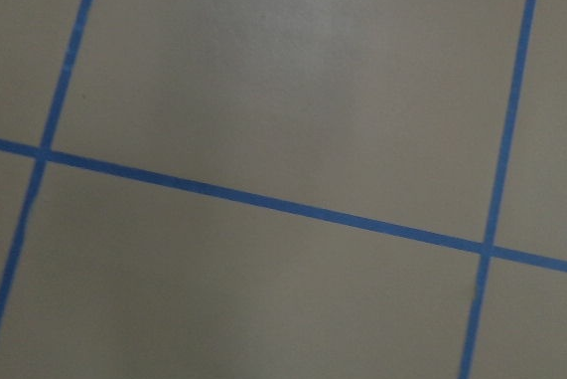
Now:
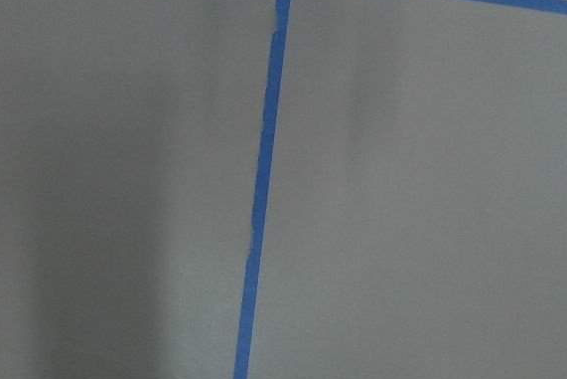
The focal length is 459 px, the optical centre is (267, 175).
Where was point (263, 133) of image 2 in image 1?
[462, 376]
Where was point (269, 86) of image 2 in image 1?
[468, 338]
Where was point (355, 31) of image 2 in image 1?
[536, 299]
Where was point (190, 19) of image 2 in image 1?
[412, 282]
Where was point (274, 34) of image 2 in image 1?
[474, 297]
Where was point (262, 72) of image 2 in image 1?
[464, 326]
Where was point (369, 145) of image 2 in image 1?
out of view
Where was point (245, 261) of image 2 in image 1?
out of view
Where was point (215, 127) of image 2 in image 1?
[425, 369]
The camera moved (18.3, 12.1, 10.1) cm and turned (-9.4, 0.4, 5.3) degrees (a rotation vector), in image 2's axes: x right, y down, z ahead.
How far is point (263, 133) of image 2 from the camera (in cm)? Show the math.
Match in image 1: (462, 376)
Lens distortion: small
Corrected for the turn = (462, 376) rotated by (9.4, -0.4, -5.3) degrees = (462, 274)
Disparity in x = 462 - 263 = 199 px
Pixels from centre = 462 - 267 = 195 px
Depth = (focal length * move right - pixels from centre * move ahead) / disparity = (459 * 18.3 - 195 * 10.1) / 199 = (8399.7 - 1969.5) / 199 = 6430.2 / 199 = 32.3 cm
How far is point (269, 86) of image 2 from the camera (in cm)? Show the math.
Match in image 1: (468, 338)
Lens distortion: small
Corrected for the turn = (468, 338) rotated by (9.4, -0.4, -5.3) degrees = (467, 239)
Disparity in x = 467 - 269 = 198 px
Pixels from centre = 467 - 267 = 200 px
Depth = (focal length * move right - pixels from centre * move ahead) / disparity = (459 * 18.3 - 200 * 10.1) / 198 = (8399.7 - 2020) / 198 = 6379.7 / 198 = 32.2 cm
